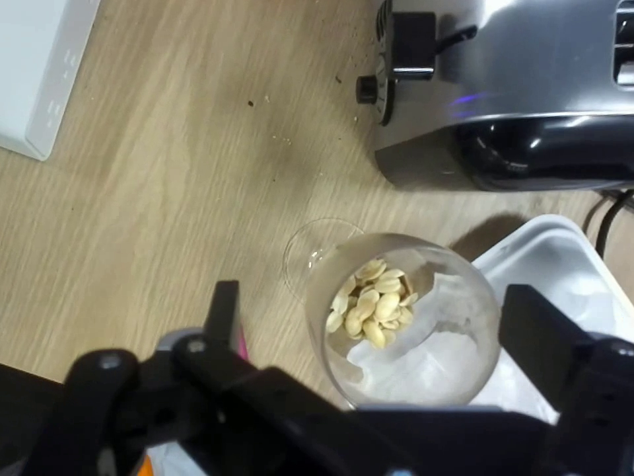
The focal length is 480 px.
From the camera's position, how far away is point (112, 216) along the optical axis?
14.62 inches

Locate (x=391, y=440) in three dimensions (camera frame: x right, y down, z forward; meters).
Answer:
(0.012, 0.034, 0.081)

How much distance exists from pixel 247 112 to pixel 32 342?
9.87 inches

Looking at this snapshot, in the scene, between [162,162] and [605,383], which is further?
[162,162]

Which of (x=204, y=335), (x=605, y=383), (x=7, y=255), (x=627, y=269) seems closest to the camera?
(x=605, y=383)

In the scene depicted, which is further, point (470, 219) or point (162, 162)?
point (470, 219)

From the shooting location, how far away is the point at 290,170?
0.386m

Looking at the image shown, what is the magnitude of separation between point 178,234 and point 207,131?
8.4cm

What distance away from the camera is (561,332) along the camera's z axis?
0.437 ft

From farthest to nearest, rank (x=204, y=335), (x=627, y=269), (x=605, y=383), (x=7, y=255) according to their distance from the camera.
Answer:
1. (x=627, y=269)
2. (x=7, y=255)
3. (x=204, y=335)
4. (x=605, y=383)

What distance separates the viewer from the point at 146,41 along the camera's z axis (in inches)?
14.39

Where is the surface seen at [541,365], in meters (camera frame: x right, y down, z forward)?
(0.063, 0.036, 0.141)

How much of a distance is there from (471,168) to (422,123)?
0.044m

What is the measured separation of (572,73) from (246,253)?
9.82 inches

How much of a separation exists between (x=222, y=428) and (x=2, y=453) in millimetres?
1238

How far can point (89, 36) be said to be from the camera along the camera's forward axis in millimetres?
359

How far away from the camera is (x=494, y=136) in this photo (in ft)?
0.793

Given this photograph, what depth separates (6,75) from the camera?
306mm

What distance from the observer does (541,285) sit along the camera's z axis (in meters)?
0.386

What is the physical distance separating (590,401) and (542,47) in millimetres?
188

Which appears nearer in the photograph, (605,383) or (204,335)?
(605,383)

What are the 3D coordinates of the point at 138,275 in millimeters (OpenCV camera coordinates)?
(-142, 30, 377)

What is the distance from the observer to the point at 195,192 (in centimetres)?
37.8
